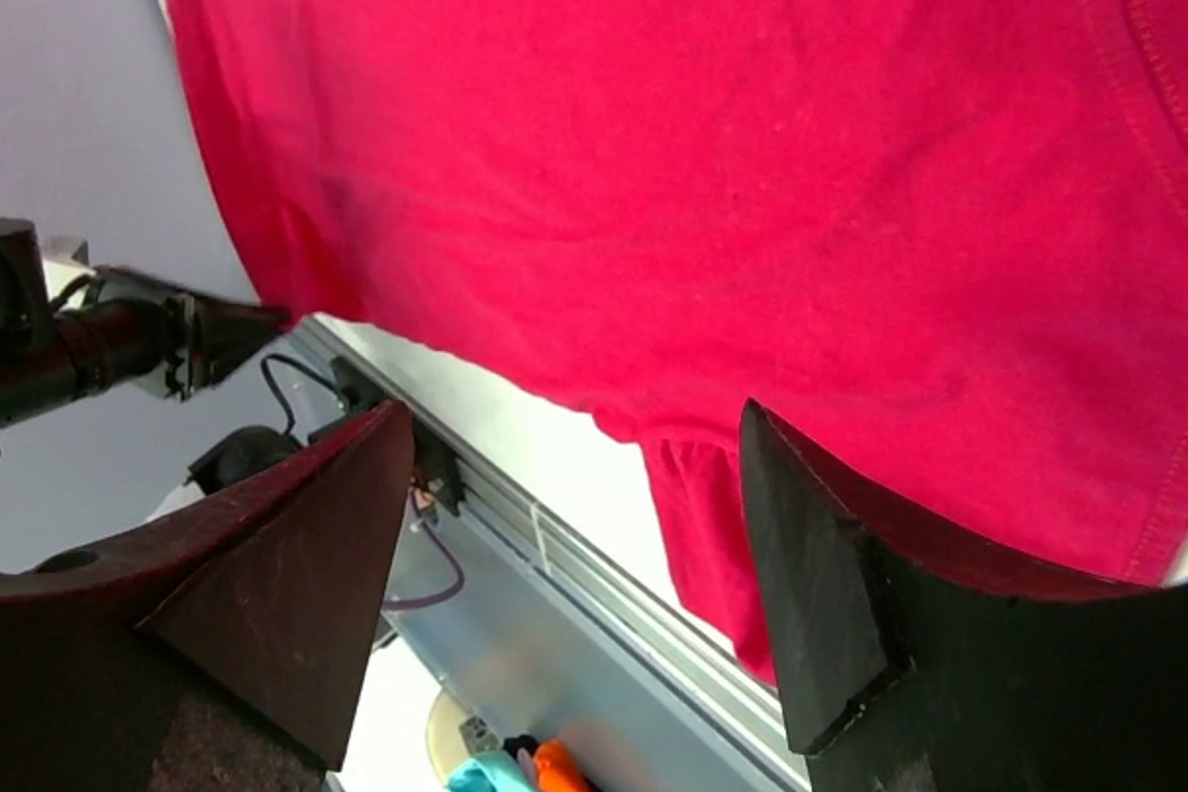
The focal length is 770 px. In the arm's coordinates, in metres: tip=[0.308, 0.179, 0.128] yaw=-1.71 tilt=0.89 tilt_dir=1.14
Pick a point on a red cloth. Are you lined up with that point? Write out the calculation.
Red cloth: at (834, 140)
Where the gripper would land if it went straight down: (902, 227)
Offset right in the image ≈ -0.025 m
Offset up in the image ≈ 0.017 m
Image right, in the arm's axes = (cos(yaw), sin(yaw)) = (cos(-1.71), sin(-1.71)) = (-0.139, -0.990)
Image up, in the arm's axes = (-sin(yaw), cos(yaw)) = (0.990, -0.139)
Move = offset right · image right + offset up · image up = -0.025 · (-0.139, -0.990) + 0.017 · (0.990, -0.139) = (0.020, 0.022) m
New position = tip + move = (0.308, 0.179) + (0.020, 0.022) = (0.328, 0.201) m
Length of the move = √(0.020² + 0.022²) = 0.030 m
Lined up (within 0.02 m)? 0.030 ≥ 0.02, so no
